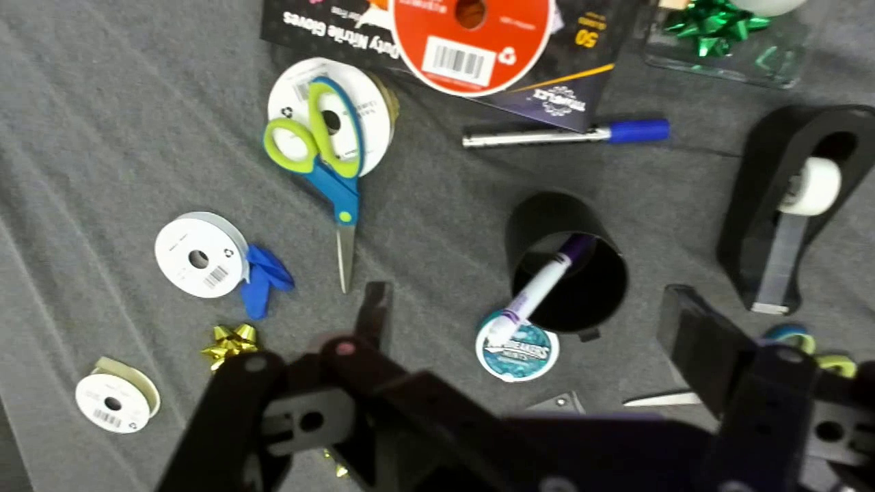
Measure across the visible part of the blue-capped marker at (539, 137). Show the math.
Physical span ~ 16.3 cm
Edge pixels: (462, 142), (669, 129)
Span in the image = sqrt((669 - 462)**2 + (142 - 129)**2) = 207 px
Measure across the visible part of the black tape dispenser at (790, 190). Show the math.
Physical span ~ 14.6 cm
Edge pixels: (737, 290), (835, 106)
Span in the image = sqrt((835 - 737)**2 + (290 - 106)**2) = 208 px
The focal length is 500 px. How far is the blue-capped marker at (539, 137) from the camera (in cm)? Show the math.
Depth = focal length * physical span / span in the image = 500 * 16.3 / 207 = 39.4 cm
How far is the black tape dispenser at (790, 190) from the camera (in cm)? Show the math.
Depth = focal length * physical span / span in the image = 500 * 14.6 / 208 = 35.1 cm
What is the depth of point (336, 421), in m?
0.116
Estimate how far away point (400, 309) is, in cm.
49.7
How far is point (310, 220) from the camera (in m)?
0.464
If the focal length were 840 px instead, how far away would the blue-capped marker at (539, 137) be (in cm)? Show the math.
Depth = focal length * physical span / span in the image = 840 * 16.3 / 207 = 66.1 cm
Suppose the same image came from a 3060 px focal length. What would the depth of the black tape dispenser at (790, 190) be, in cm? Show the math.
Depth = focal length * physical span / span in the image = 3060 * 14.6 / 208 = 214.8 cm
